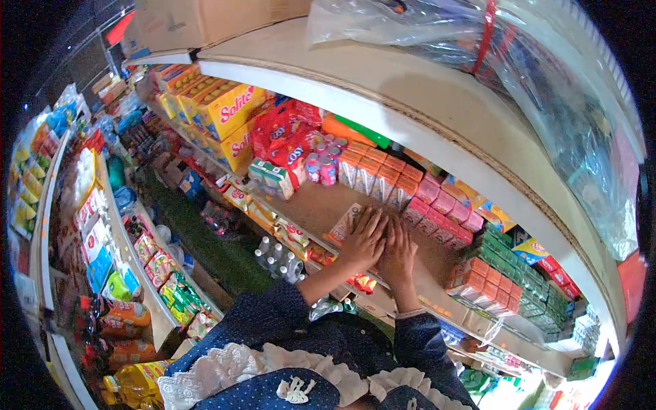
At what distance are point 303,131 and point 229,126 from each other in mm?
216

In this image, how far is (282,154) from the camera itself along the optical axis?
1.738 feet

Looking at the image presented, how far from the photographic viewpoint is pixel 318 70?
165 mm

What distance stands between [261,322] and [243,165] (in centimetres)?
67.8

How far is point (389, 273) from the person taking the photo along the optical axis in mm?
439

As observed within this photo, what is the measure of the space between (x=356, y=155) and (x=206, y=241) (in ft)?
4.479

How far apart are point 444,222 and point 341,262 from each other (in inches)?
11.08

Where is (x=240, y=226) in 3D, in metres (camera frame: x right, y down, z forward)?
(-0.646, 0.112, 1.411)

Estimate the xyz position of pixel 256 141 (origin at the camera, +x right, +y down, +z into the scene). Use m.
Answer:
(-0.221, -0.208, 0.581)

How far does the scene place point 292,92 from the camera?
20.0 cm

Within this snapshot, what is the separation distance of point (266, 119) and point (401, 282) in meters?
0.562

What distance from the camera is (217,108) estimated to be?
43.2 cm

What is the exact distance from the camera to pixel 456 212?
18.35 inches

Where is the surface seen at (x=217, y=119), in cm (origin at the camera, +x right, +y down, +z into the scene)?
(-29.5, -24.1, 45.7)

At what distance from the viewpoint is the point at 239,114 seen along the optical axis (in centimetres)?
50.8

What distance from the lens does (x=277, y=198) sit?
0.610 meters

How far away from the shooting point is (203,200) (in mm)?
1405
